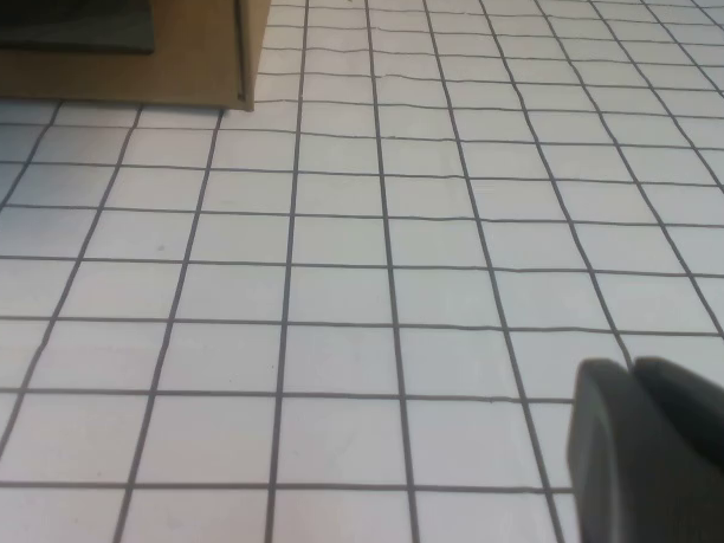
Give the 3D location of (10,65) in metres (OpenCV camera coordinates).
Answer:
(-0.209, -0.123, 0.427)

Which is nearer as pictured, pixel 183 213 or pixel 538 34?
pixel 183 213

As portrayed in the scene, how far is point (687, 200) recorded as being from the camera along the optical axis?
0.42 m

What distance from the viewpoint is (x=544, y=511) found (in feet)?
0.84

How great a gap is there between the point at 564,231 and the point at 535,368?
107 mm

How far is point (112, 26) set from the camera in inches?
16.35

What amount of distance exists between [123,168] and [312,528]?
0.24 m

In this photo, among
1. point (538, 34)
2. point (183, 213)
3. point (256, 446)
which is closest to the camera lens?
point (256, 446)

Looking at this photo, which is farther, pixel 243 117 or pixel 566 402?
pixel 243 117

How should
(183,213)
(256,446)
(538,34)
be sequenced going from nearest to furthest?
(256,446) < (183,213) < (538,34)

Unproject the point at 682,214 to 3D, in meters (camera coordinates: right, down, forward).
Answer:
(0.180, -0.032, 0.409)

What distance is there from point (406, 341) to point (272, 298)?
0.07 m

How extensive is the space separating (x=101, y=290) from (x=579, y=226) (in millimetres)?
247

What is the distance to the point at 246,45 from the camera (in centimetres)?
42.8

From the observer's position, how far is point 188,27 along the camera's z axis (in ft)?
1.36

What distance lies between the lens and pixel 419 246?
36.5 centimetres

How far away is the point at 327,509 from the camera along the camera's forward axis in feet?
0.82

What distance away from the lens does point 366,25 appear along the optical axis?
57.7cm

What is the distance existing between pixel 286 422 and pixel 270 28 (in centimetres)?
37.6

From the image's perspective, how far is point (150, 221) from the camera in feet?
1.19

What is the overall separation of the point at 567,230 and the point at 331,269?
134 millimetres

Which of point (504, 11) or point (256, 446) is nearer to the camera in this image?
point (256, 446)

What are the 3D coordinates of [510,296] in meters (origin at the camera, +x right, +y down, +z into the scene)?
(0.071, 0.012, 0.343)
